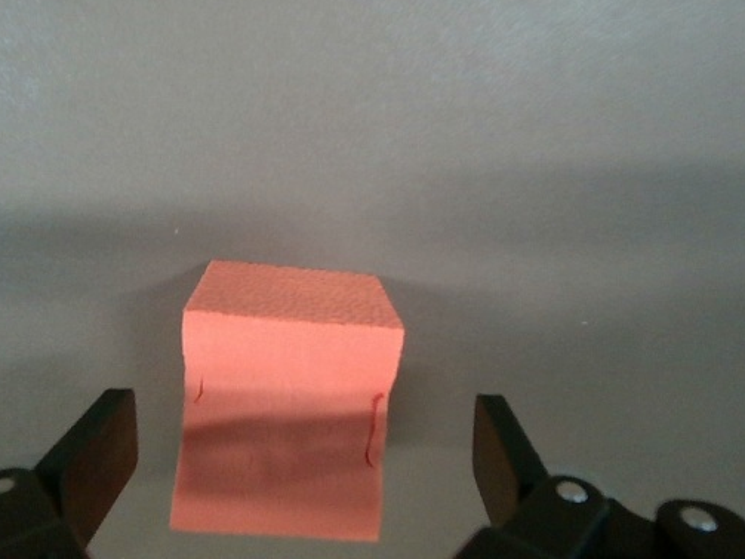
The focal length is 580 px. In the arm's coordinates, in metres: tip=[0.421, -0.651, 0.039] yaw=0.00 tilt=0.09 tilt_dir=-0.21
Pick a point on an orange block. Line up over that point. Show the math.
Orange block: at (289, 347)
Spot straight below the gripper: (306, 426)
Error right in the image ≈ -0.003 m
Error up in the image ≈ 0.029 m
Image right, in the arm's axes = (cos(yaw), sin(yaw)) = (cos(0.00), sin(0.00)) = (1.000, 0.000)
Image up, in the arm's axes = (-sin(yaw), cos(yaw)) = (0.000, 1.000)
Move = error right × image right + error up × image up = -0.003 × (1.000, 0.000) + 0.029 × (0.000, 1.000) = (-0.003, 0.029) m
New position = tip + move = (0.421, -0.651) + (-0.003, 0.029) = (0.418, -0.622) m
Distance to move = √((-0.003)² + 0.029²) = 0.029 m
Already lined up (within 0.02 m)? 0.029 ≥ 0.02, so no
